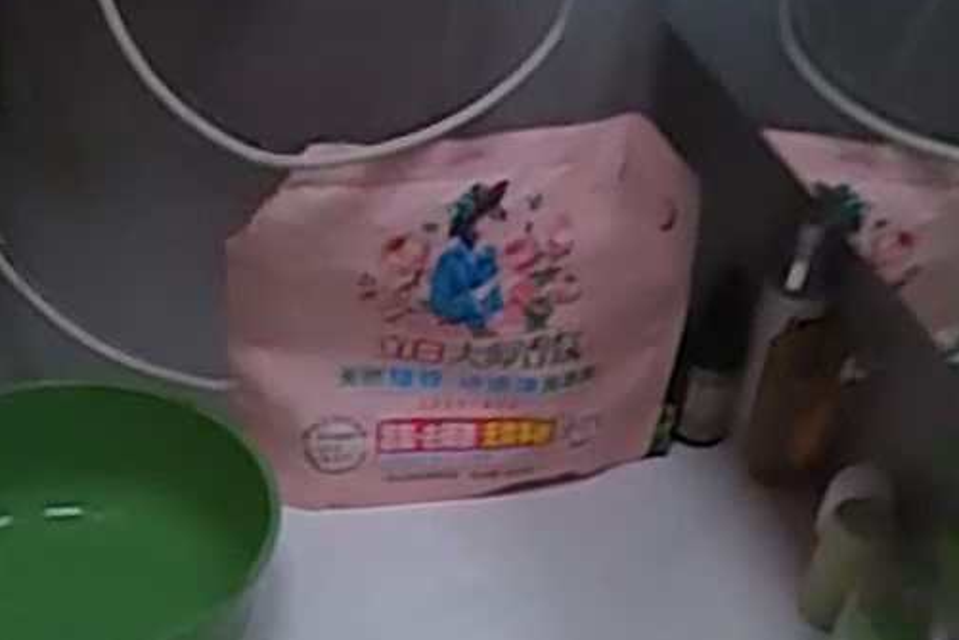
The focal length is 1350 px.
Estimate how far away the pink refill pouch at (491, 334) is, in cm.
72.1
